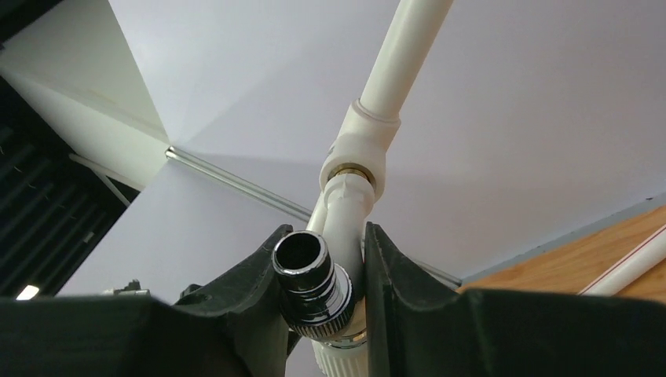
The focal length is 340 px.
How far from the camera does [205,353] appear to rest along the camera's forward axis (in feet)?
0.145

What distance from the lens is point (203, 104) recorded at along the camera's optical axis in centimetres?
75.9

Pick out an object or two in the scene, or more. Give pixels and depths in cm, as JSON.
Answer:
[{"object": "white faucet", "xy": [345, 212], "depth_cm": 15.0}, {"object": "chrome spout", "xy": [313, 283], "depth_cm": 10.4}]

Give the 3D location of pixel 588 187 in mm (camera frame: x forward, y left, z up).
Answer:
(499, -387, -1)

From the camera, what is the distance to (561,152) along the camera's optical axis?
0.470 m

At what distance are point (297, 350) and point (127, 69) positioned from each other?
4.292 ft

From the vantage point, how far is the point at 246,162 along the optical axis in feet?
2.930

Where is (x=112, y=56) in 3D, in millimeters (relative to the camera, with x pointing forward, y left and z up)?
(1419, 924, 551)

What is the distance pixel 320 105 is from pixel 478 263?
548 mm

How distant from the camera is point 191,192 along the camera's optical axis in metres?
0.961

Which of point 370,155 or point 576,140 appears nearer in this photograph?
point 370,155

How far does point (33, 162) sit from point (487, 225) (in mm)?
2185

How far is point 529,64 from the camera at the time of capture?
0.393m

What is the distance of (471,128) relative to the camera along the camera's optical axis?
50.3 cm

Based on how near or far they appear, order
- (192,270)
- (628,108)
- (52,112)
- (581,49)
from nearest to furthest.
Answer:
(581,49)
(628,108)
(192,270)
(52,112)

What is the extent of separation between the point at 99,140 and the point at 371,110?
1.764 m

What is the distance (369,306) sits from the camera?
89mm
